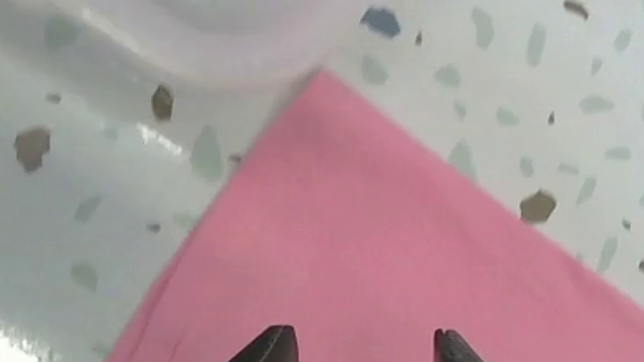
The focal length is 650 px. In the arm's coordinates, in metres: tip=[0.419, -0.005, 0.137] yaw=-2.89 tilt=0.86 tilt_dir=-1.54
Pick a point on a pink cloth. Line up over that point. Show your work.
Pink cloth: pixel (346, 234)
Going straight down, the gripper lands at: (299, 291)
Error right in the image: about 0.020 m
Error up in the image: about 0.024 m
Image right, in the arm's axes = (cos(yaw), sin(yaw)) = (cos(-2.89), sin(-2.89)) = (-0.969, -0.249)
Image up, in the arm's axes = (-sin(yaw), cos(yaw)) = (0.249, -0.969)
Move = error right * image right + error up * image up = 0.020 * (-0.969, -0.249) + 0.024 * (0.249, -0.969) = (-0.013, -0.028) m
Goal = tip + move = (0.419, -0.005) + (-0.013, -0.028) = (0.406, -0.033) m
Distance to move = sqrt((-0.013)^2 + (-0.028)^2) = 0.031 m
Lined up already (within 0.02 m)? 0.031 >= 0.02, so no
